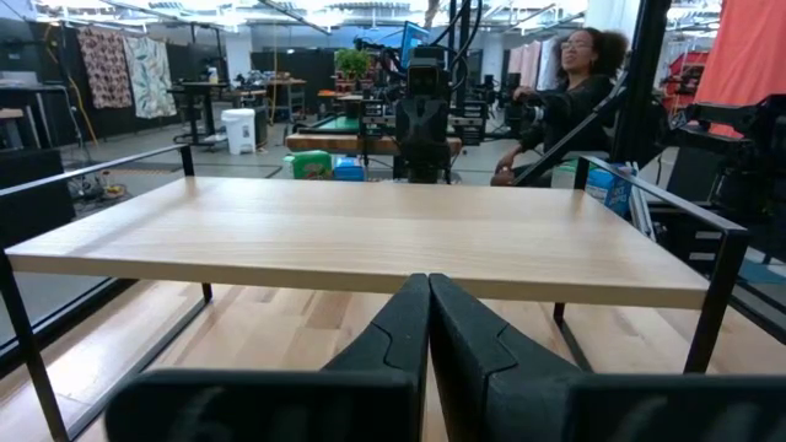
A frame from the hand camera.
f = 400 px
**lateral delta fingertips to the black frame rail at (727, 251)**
16.6 centimetres right, approximately.

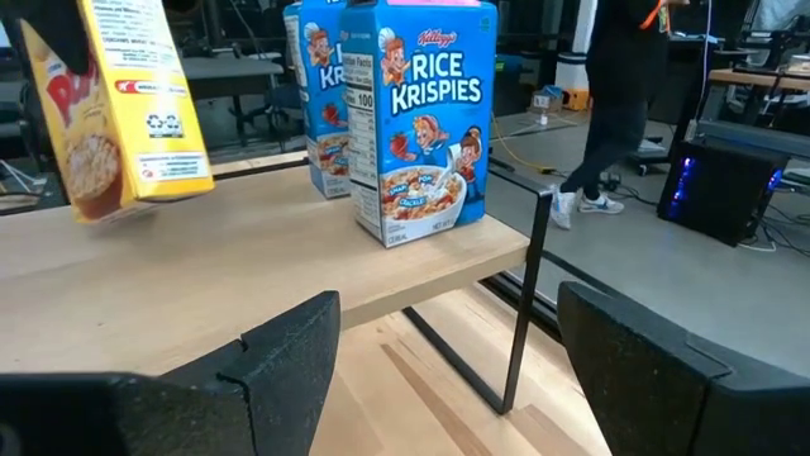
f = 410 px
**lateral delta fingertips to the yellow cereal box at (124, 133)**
13.6 centimetres left, approximately.

